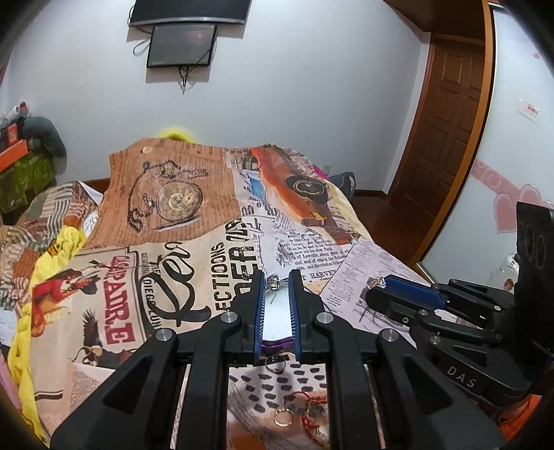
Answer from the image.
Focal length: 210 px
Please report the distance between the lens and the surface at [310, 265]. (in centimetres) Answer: Approximately 33.4 centimetres.
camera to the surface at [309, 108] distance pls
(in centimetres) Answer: 139.2 centimetres or so.
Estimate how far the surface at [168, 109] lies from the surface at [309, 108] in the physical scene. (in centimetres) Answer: 97.8 centimetres or so.
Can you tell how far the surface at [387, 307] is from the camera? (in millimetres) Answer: 127 millimetres from the camera.
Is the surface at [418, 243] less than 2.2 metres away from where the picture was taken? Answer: yes
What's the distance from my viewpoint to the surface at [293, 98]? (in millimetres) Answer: That's 1312 millimetres.
